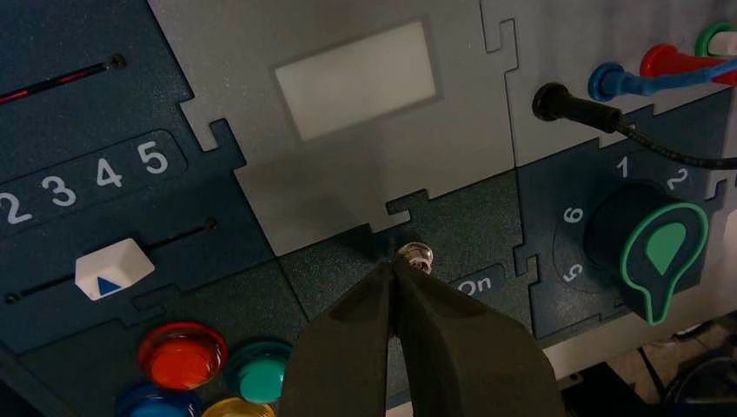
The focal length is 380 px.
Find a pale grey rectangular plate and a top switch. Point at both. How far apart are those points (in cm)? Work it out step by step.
Pale grey rectangular plate: pixel (356, 78), depth ≈ 12.1 cm
Top switch: pixel (416, 254), depth ≈ 15.1 cm
Gap in the image plane ≈ 6.4 cm
Depth gap = 15.1 - 12.1 = 3.0 cm
Distance = √(gap in the image plane² + depth gap²) = √(6.4² + 3.0²) = 7.1 cm
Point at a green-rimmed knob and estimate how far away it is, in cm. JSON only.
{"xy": [660, 252], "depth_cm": 15.5}
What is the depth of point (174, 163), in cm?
11.9
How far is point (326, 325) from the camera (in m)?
0.085
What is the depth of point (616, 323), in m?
0.339
